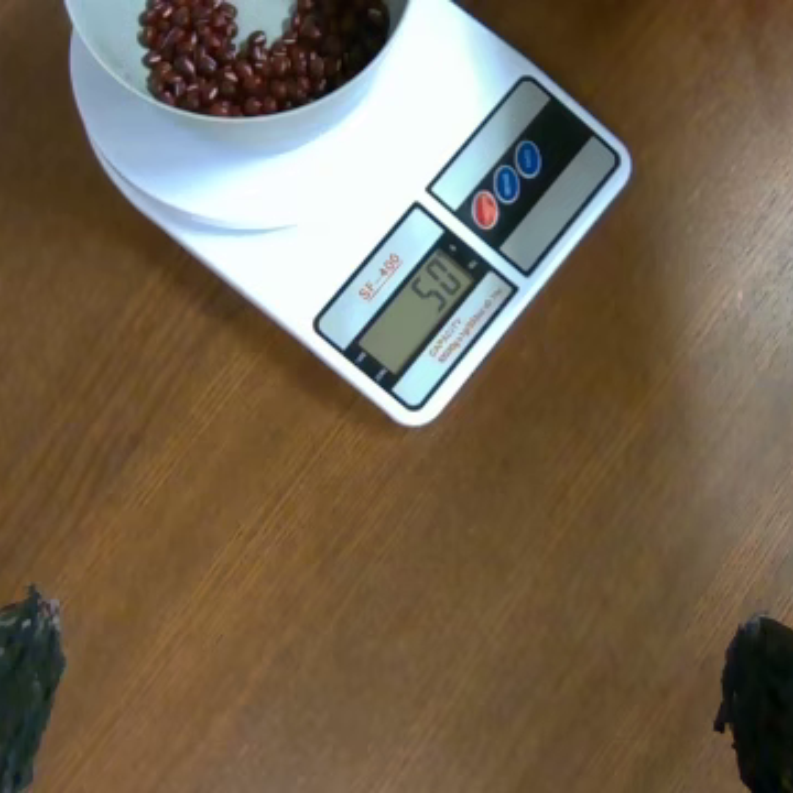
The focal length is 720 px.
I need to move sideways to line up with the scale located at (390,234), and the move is 0.5cm left.
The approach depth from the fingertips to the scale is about 22.1cm.
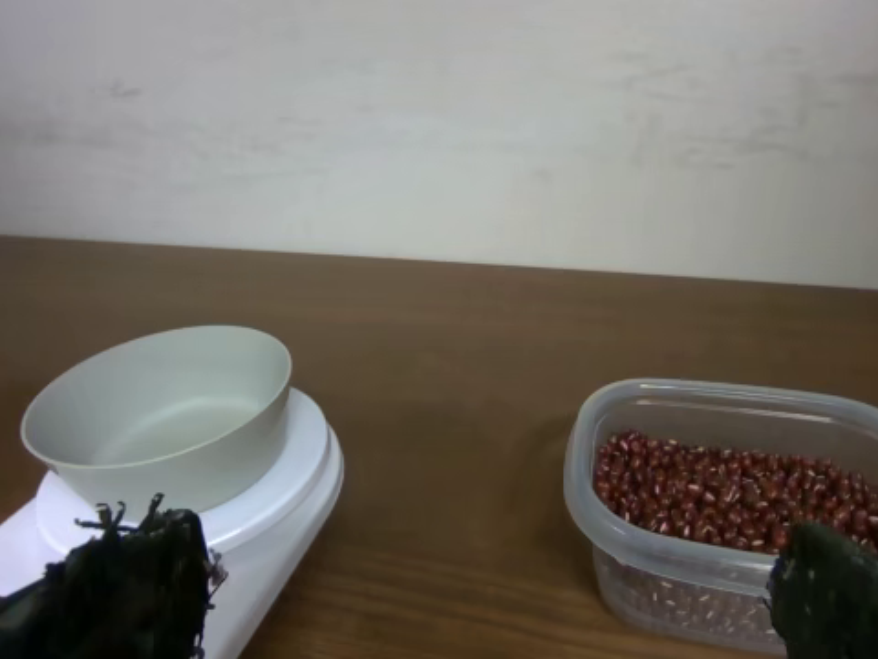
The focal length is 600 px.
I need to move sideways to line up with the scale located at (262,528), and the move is 11.3cm left.
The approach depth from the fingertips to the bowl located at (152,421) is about 20.9cm.
